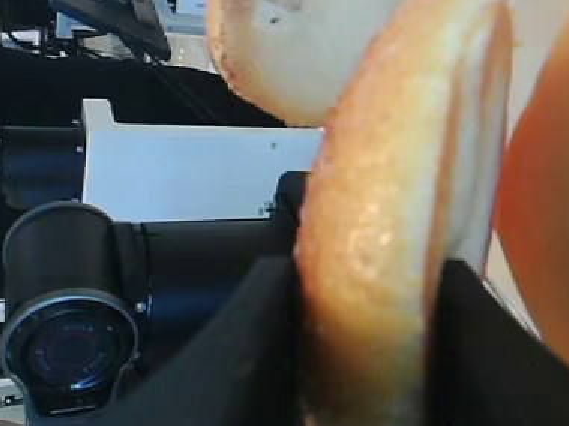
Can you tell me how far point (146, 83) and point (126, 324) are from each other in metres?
0.763

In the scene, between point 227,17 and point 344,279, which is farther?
point 227,17

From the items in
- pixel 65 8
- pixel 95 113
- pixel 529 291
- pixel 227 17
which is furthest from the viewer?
pixel 65 8

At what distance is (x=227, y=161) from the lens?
88.8 centimetres

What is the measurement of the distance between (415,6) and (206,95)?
974 millimetres

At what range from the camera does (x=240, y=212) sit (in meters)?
0.926

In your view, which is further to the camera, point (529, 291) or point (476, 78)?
point (529, 291)

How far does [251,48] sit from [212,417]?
193 millimetres

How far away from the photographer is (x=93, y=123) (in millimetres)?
844

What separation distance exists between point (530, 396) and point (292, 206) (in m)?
0.359

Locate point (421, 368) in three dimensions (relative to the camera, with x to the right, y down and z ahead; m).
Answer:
(0.019, 0.021, 0.100)

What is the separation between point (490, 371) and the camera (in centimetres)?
8.2

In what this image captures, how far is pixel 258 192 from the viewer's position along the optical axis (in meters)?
0.919

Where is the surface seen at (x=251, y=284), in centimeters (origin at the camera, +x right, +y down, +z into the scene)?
(-0.5, 1.0, 10.8)

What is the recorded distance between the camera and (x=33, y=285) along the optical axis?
37.2 centimetres

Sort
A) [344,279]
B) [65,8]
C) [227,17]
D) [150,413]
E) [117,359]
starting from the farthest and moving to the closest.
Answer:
1. [65,8]
2. [117,359]
3. [227,17]
4. [344,279]
5. [150,413]

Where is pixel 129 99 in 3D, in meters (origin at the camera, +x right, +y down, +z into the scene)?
(-0.217, -0.161, 1.056)

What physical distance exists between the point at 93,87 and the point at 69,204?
696mm

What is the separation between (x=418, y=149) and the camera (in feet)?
0.311

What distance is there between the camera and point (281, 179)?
0.456 m

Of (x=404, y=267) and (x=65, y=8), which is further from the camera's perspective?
(x=65, y=8)

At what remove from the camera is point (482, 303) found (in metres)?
0.099

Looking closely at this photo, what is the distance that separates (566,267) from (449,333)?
0.068m
